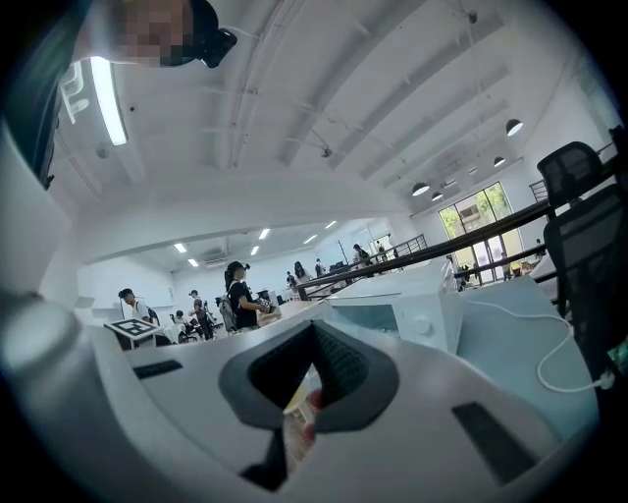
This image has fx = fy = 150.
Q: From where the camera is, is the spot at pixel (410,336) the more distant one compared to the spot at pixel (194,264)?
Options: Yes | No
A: No
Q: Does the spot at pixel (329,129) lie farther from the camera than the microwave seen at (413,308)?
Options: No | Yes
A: Yes
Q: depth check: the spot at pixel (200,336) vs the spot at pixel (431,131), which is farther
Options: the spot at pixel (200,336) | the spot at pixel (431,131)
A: the spot at pixel (200,336)
